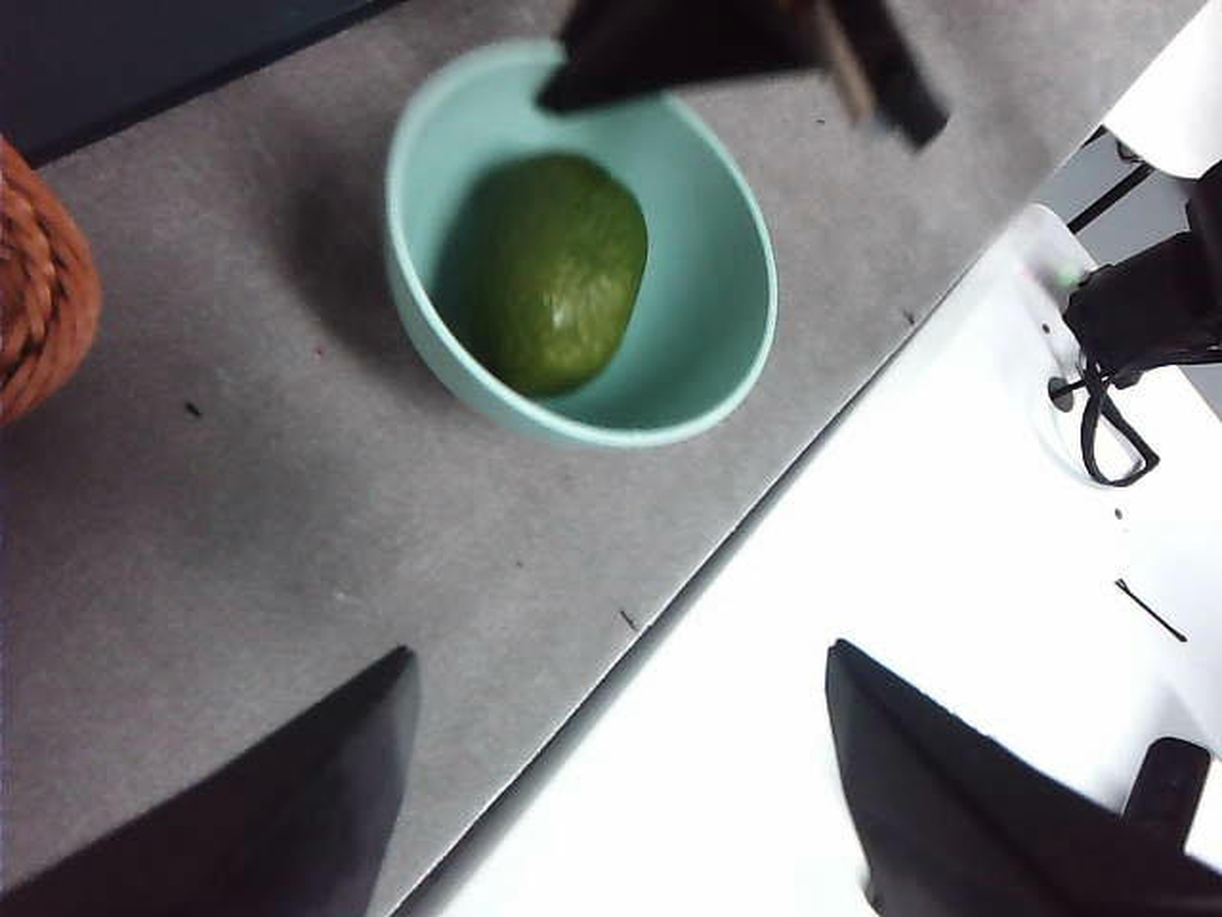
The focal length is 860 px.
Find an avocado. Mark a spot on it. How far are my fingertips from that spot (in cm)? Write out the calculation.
Where the fingertips would meet: at (632, 668), depth ≈ 12.3 cm
Avocado: at (552, 274), depth ≈ 26.4 cm
Forward = object depth − fingertip depth = 26.4 − 12.3 = 14.1 cm
Right of the fingertips ≈ -2.3 cm
Down from the fingertips ≈ -8.6 cm
Straight-line distance = √(forward² + right² + down²) = √(14.1² + (-2.3)² + (-8.6)²) = 16.7 cm
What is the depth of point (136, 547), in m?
0.247
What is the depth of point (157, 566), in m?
0.249
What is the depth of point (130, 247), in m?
0.267
